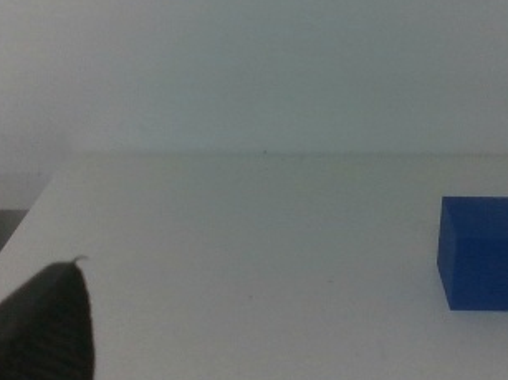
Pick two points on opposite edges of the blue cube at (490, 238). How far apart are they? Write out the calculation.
True size ≈ 6.9 cm
Endpoints: (490, 197), (490, 309)
Size in pixels = 309 − 197 = 112 px
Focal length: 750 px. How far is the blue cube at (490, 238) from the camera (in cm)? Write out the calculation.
Distance = focal length × true size / size in pixels = 750 × 6.9 / 112 = 46.2 cm
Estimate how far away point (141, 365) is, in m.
0.407
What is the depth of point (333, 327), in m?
0.437
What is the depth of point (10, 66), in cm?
62.7
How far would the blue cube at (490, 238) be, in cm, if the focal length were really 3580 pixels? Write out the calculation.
Distance = focal length × true size / size in pixels = 3580 × 6.9 / 112 = 220.6 cm
